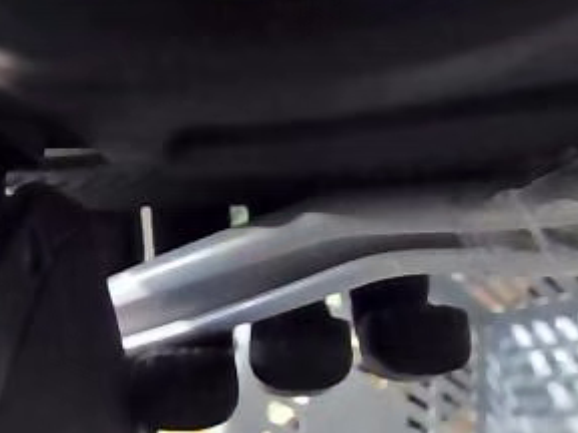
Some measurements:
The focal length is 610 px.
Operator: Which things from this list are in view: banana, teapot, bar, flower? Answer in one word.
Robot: Bar
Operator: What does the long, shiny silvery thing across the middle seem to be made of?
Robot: It seems to be made of smooth, polished metal.
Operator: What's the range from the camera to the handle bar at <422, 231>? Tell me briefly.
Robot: The depth of the handle bar at <422, 231> is 8.2 cm.
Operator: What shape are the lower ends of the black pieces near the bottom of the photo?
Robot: Their lower ends are rounded.
